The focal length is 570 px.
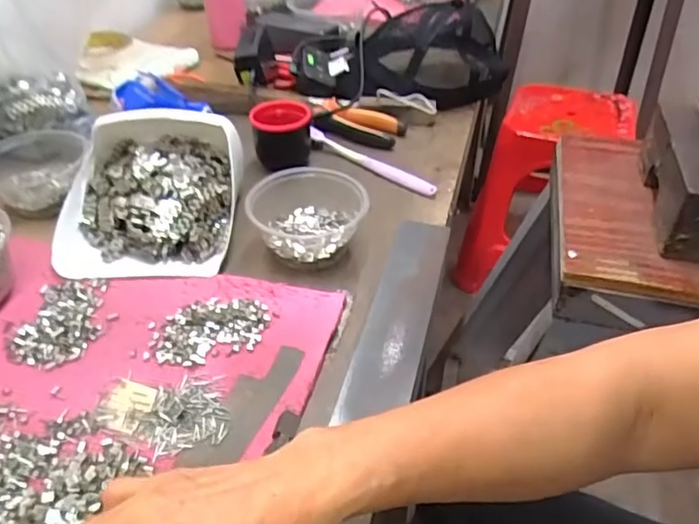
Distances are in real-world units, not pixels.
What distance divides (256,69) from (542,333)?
484 millimetres

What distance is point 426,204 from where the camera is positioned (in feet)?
1.941

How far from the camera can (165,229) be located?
507mm

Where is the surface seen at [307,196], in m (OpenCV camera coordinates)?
(-0.041, -0.063, 0.550)

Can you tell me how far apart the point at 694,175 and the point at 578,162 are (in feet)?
0.604

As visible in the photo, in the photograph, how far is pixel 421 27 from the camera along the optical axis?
30.54 inches

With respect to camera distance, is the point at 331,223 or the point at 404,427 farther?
the point at 331,223

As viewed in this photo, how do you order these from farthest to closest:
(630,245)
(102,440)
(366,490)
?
(630,245)
(102,440)
(366,490)

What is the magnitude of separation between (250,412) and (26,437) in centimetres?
14.4

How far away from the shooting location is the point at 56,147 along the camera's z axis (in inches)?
24.63

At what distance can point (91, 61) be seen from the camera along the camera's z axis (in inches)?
31.50

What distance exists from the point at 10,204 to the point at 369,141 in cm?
38.5

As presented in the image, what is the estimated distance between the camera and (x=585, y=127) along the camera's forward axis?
4.205ft

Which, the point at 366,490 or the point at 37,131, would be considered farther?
the point at 37,131

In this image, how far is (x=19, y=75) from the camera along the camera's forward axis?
0.615 m

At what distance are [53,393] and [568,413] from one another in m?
0.336

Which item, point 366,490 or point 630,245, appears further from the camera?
point 630,245

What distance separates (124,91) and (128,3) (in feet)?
1.849

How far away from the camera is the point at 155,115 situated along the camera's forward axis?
1.762 ft

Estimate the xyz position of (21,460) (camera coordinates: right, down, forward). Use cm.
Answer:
(-20.4, 12.4, 35.5)

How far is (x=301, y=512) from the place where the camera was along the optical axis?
267mm

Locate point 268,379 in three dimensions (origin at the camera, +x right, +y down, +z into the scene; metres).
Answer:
(-0.058, 0.084, 0.407)

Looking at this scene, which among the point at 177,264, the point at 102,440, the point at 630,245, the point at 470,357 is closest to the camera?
the point at 102,440
